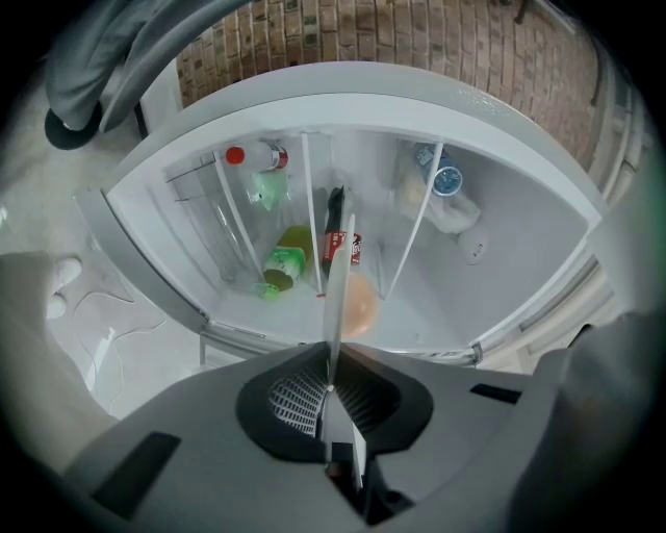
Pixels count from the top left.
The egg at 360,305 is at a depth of 128mm.
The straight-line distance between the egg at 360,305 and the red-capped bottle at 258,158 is 365mm.
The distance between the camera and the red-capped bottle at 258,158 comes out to 288mm.
